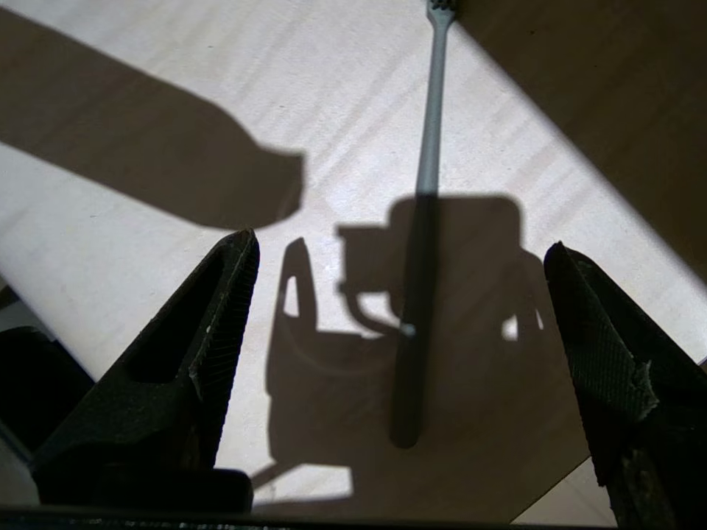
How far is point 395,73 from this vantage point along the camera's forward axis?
0.17 m

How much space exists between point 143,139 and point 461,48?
0.12m

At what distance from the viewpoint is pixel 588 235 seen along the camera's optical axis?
16.8 cm

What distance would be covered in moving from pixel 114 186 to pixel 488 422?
16.8 cm

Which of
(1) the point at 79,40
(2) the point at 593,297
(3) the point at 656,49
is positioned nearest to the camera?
(2) the point at 593,297

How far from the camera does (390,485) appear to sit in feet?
0.58

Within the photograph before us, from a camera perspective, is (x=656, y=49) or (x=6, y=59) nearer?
(x=656, y=49)

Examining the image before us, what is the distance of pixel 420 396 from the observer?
17.6cm

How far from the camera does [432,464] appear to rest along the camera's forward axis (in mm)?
176

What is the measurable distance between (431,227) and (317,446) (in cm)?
9.3

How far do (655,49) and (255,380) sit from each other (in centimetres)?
18.8

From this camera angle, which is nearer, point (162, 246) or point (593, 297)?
point (593, 297)

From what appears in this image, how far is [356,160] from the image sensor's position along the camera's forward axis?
17.6 cm

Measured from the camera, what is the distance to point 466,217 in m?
0.17

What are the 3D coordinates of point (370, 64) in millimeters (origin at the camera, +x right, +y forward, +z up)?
(6, 174, 74)

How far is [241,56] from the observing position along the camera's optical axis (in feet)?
0.59

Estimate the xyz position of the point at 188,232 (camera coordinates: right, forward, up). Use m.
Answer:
(-0.063, 0.184, 0.013)

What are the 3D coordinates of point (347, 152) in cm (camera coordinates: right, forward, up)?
(-0.2, 17.6, 4.2)

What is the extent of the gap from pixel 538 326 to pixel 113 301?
6.40 inches

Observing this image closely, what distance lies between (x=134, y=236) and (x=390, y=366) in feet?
0.36

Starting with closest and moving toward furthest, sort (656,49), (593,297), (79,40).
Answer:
(593,297) < (656,49) < (79,40)

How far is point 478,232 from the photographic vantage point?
0.564 feet

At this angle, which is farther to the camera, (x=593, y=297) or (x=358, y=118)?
(x=358, y=118)
